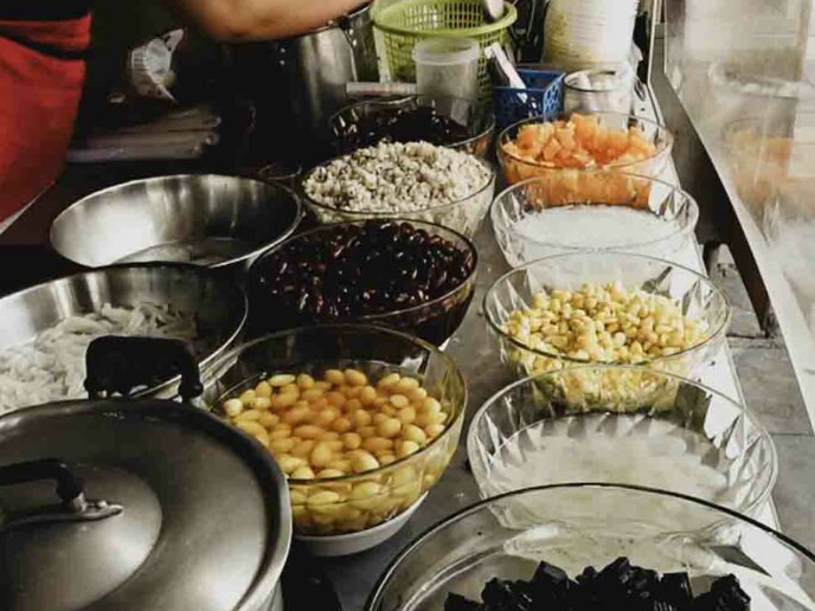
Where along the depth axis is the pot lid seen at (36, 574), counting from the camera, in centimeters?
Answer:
84 centimeters
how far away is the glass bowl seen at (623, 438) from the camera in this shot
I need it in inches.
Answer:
44 inches
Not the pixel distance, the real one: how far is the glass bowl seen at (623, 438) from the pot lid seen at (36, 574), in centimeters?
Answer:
51 centimeters
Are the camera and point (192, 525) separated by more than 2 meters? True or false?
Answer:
false
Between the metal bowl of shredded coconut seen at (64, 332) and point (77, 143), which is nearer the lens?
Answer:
the metal bowl of shredded coconut seen at (64, 332)
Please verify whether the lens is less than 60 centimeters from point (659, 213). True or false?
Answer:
false
